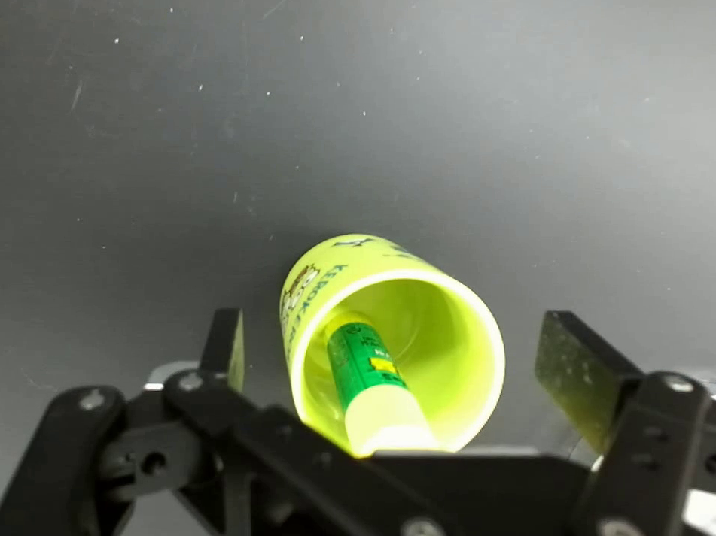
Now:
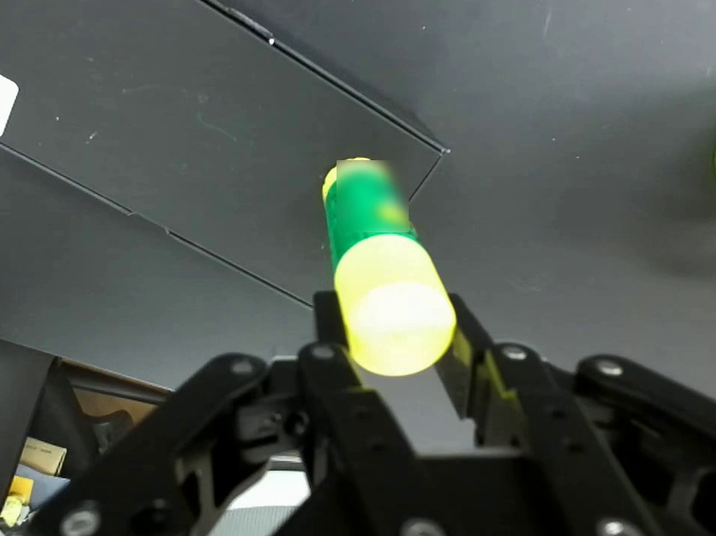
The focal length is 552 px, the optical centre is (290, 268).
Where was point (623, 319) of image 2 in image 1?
hidden
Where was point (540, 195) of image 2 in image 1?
[62, 279]
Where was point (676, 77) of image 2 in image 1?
[204, 194]
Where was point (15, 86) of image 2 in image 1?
out of view
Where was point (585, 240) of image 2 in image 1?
[110, 345]
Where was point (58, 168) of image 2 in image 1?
out of view
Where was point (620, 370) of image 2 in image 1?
on the gripper
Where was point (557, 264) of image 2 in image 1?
[78, 366]
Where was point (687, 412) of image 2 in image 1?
on the gripper
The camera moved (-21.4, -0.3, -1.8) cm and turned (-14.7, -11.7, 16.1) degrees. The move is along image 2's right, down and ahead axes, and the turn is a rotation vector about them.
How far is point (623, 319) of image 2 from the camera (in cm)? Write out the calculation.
Same point in image 1: hidden, so can't triangulate
Estimated depth ~ 36.8 cm
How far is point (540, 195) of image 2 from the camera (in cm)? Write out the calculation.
Same point in image 1: (62, 279)
Lens distortion: small
Without the rotation = (62, 279) rotated by (14.7, 11.7, -16.1) degrees = (174, 186)
Parallax in x = 174 - 540 = -366 px
Pixels from centre = 174 - 290 = -116 px
Depth = (focal length * move right - pixels from centre * move ahead) / parallax = (552 * (-21.4) - (-116) * (-1.8)) / (-366) = (-11812.8 - 208.8) / (-366) = -12021.6 / (-366) = 32.8 cm
